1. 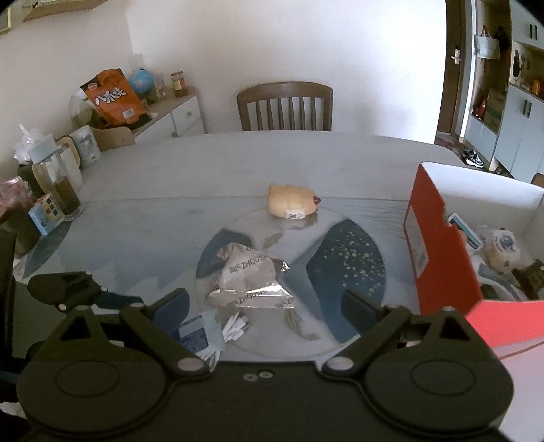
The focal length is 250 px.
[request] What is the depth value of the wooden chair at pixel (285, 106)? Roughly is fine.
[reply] 113 cm
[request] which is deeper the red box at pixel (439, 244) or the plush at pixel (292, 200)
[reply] the plush
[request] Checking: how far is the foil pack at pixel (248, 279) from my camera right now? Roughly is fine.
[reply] 26 cm
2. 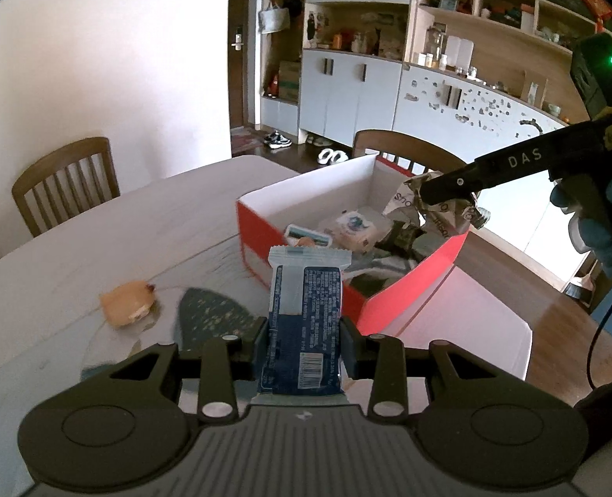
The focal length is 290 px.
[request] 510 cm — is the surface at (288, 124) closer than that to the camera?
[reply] yes
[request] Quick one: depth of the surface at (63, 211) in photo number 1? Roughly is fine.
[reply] 44 cm
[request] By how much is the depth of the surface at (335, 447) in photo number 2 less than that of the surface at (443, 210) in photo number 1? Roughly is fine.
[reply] 17 cm
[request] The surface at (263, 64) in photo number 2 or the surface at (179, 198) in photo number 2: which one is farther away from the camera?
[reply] the surface at (263, 64) in photo number 2
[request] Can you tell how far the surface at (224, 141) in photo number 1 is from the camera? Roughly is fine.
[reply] 62 cm
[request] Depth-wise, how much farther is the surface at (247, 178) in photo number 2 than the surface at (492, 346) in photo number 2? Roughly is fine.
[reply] 30 cm
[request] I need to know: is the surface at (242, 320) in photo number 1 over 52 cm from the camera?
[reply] no
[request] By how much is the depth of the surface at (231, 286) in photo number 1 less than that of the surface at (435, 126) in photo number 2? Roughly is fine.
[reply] 145 cm
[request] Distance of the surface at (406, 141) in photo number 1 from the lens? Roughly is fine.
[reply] 56 cm
